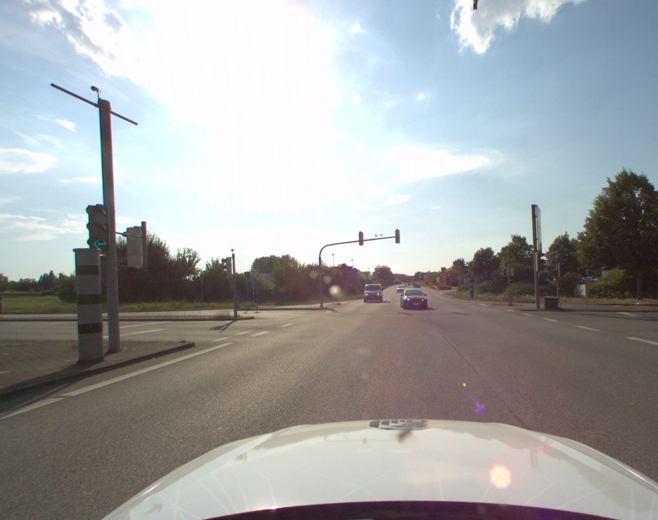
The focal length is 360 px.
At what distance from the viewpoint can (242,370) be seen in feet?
23.9

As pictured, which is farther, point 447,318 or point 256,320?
point 256,320

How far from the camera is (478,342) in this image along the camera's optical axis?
909cm

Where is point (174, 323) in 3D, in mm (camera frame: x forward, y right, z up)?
(19808, -7604, -3289)

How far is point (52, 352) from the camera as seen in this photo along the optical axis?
1054 centimetres

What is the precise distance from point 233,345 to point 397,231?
21.6 meters

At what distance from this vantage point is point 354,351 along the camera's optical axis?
8847 mm

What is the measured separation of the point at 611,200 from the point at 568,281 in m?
14.0

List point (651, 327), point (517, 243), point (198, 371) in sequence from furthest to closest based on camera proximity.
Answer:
point (517, 243) → point (651, 327) → point (198, 371)

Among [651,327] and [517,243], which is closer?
[651,327]

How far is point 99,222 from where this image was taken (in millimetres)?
9839

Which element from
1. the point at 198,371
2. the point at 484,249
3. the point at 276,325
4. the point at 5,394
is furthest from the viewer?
the point at 484,249

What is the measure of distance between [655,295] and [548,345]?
30254 millimetres

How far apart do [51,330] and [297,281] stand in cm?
3205

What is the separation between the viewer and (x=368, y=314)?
2068cm

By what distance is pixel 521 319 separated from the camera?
1477cm

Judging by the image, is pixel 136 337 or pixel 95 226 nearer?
pixel 95 226

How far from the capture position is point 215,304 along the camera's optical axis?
39.2m

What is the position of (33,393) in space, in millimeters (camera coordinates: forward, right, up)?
(6519, -4576, -2122)

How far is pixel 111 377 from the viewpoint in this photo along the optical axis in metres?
7.37

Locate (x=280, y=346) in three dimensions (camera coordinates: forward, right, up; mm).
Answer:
(10134, -1249, -2367)

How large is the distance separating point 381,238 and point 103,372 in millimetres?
24373

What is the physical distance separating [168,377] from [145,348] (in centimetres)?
362
